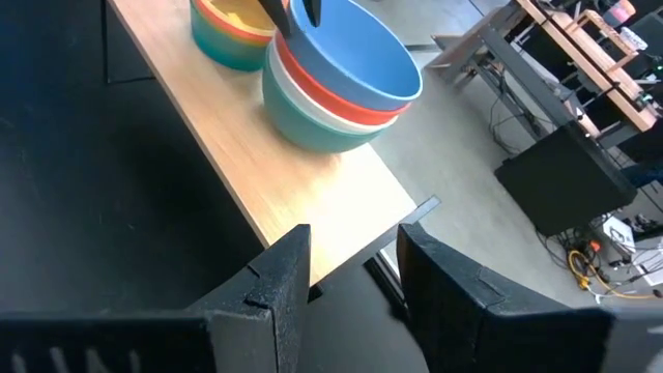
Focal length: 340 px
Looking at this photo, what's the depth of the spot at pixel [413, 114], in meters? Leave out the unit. 2.525
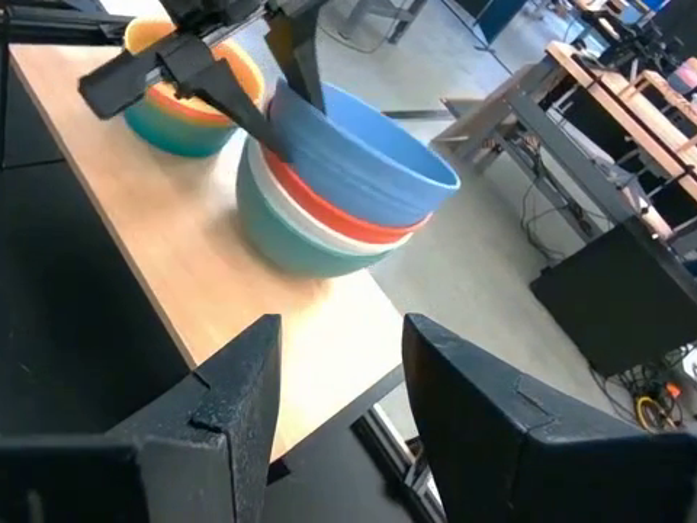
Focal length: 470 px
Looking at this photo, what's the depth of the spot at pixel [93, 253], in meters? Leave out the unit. 0.464
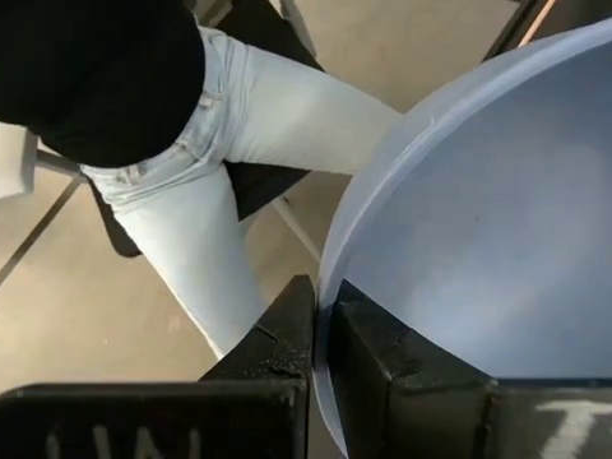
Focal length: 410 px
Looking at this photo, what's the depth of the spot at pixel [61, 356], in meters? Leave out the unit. 1.465
